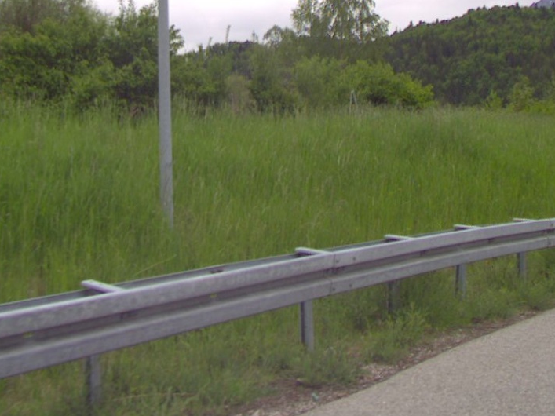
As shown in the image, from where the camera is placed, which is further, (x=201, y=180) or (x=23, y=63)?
(x=23, y=63)

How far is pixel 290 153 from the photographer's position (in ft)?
35.6

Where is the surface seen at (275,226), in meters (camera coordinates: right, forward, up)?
(-0.04, 8.66, -0.19)

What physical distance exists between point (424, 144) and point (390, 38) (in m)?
35.4

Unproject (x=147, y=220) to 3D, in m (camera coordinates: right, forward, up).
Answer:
(-1.27, 7.59, -0.12)

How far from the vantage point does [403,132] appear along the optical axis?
1531 centimetres

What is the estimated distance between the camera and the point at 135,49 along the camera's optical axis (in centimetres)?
1650

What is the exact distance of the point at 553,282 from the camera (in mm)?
8435

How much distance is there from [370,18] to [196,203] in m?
42.5

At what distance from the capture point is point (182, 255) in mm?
7428

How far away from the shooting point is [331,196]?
1081cm

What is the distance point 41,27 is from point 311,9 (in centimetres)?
3617

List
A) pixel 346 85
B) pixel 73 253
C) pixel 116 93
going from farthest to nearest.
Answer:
1. pixel 346 85
2. pixel 116 93
3. pixel 73 253

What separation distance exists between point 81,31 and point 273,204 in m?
7.93

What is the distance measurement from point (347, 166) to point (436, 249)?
471 centimetres

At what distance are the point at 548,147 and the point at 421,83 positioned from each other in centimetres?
1379

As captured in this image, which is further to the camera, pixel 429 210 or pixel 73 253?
pixel 429 210

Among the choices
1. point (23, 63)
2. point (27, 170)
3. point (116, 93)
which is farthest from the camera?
point (116, 93)

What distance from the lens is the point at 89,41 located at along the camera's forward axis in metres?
15.9

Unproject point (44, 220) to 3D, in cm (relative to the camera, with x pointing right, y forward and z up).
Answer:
(-210, 683, -12)

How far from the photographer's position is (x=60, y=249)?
675cm

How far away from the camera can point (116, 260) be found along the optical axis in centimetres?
686
